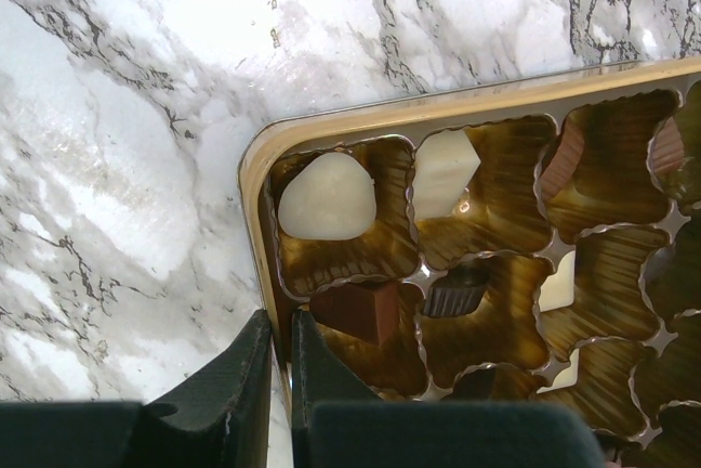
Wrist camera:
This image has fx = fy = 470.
Input: What's the approach-axis offset to the chocolate at pixel [354, 309] from the fingertips (inches)? Reply in plain English.
Output: About 0.5in, forward only.
Input: Estimate the distance from the fingertips to the gold tray at pixel [663, 332]. Give it in inches. Reply in plain English.
Output: Close to 6.2in.
Input: left shift needed to align gripper with the chocolate at pixel [354, 309]? Write 1 for yes and 0 for no.
Output: 0
